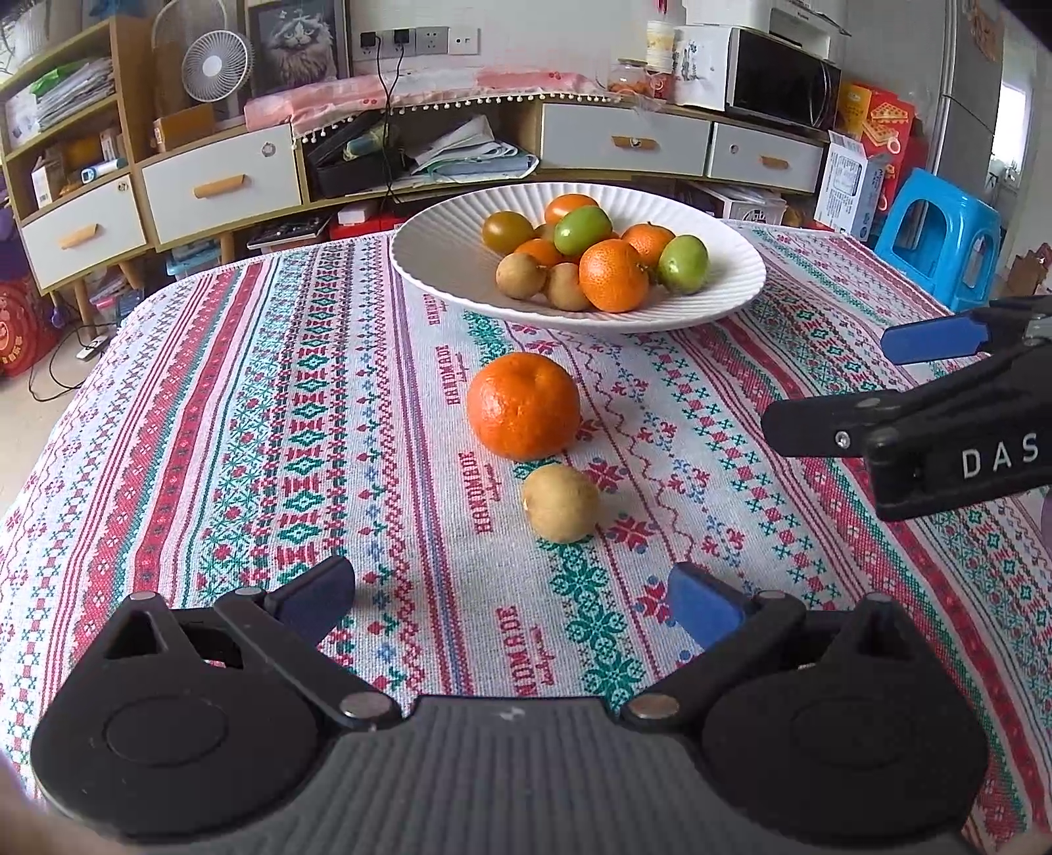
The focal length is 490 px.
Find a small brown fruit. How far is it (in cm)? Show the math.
Location: (561, 504)
Opposite edges: (560, 464), (560, 544)
Apparent span = 544 - 464 = 80 px
Actual span ≈ 2.6 cm
Distance from the camera = focal length * actual span / apparent span = 490 * 2.6 / 80 = 15.9 cm
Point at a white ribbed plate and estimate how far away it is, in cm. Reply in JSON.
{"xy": [448, 264], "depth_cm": 25.9}
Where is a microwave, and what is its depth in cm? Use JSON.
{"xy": [783, 89], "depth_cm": 90.5}
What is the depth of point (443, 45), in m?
0.942
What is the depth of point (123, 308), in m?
0.747
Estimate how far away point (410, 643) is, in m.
0.138
